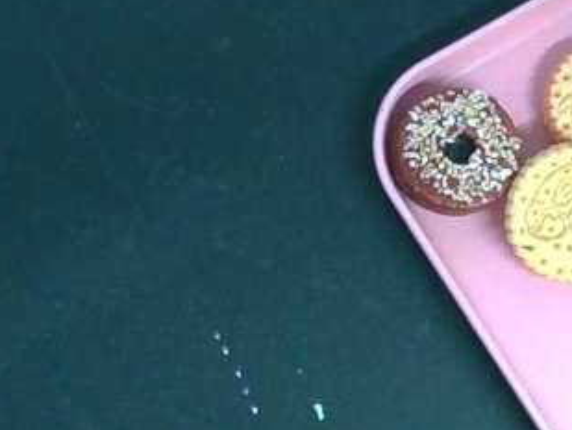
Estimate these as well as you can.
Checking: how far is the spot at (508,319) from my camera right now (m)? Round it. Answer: Approx. 0.27 metres
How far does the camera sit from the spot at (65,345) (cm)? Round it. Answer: Approx. 28 centimetres
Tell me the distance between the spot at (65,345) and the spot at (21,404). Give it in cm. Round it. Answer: Approx. 2 centimetres
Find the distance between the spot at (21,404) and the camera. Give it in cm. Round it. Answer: Approx. 28 centimetres
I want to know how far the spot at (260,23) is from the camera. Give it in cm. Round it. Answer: Approx. 29 centimetres
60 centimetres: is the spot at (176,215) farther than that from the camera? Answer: No
